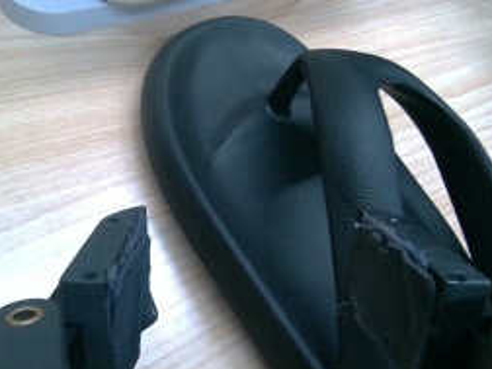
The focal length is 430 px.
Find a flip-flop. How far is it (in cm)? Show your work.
Pixel: (276, 161)
Edge pixels: (234, 307), (483, 152)
Size in pixels = √((483 − 234)² + (307 − 152)²) = 293 px
Actual size ≈ 11.5 cm
Depth = focal length × actual size / size in pixels = 430 × 11.5 / 293 = 16.9 cm
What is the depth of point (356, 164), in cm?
14.2
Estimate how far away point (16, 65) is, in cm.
18.3
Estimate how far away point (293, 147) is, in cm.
19.2
